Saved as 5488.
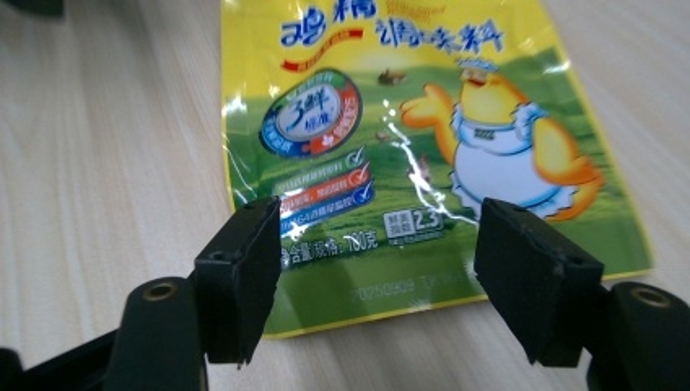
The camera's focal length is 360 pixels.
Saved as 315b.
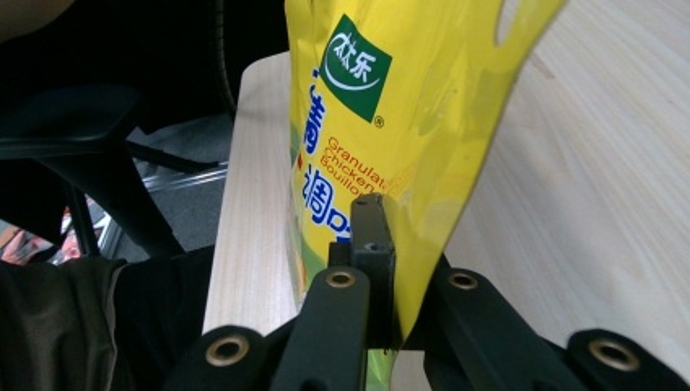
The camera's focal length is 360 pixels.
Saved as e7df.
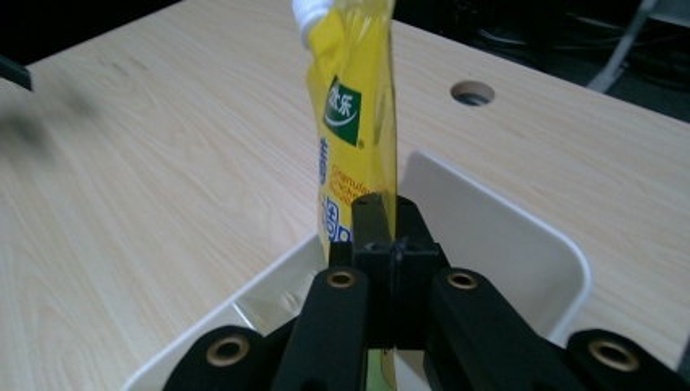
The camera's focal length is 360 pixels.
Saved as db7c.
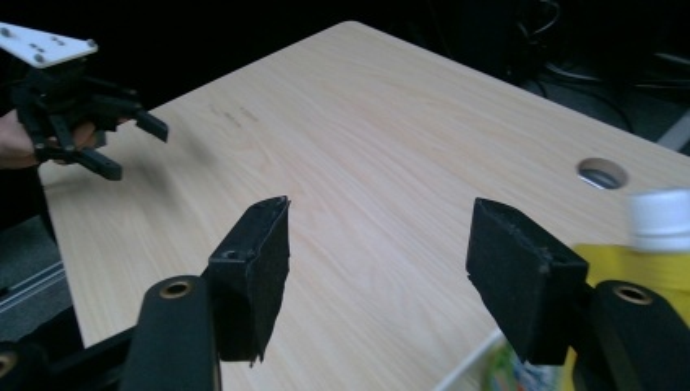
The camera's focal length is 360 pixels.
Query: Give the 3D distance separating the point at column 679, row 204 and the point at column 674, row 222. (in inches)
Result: around 0.3 inches
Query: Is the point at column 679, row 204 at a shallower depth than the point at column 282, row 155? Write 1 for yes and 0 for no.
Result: 1
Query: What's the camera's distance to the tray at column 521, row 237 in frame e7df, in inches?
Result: around 8.3 inches
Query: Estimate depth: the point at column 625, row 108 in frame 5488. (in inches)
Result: around 6.2 inches
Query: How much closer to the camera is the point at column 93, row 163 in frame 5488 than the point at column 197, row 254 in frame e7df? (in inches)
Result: 5.7 inches
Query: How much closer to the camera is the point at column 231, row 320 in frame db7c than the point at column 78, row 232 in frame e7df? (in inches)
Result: 10.2 inches
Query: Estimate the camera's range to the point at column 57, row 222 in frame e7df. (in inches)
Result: around 13.4 inches
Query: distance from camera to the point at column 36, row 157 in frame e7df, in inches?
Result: around 15.9 inches
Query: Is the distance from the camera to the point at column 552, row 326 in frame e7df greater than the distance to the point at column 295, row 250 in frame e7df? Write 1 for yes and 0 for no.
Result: 0
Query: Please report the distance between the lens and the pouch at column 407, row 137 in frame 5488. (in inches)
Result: around 5.0 inches
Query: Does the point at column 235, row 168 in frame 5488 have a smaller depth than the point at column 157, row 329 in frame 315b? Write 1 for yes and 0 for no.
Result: 1
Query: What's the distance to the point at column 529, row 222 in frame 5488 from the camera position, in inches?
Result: around 3.1 inches
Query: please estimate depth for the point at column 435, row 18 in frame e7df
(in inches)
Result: around 56.1 inches
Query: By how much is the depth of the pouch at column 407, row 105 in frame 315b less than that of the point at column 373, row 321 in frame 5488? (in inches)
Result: 1.6 inches
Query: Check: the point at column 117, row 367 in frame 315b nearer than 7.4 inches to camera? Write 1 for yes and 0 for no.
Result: 0
